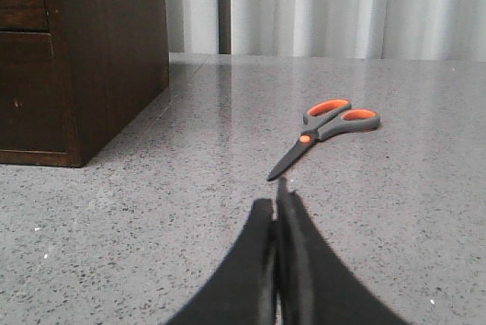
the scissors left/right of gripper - right
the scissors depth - 0.494 metres
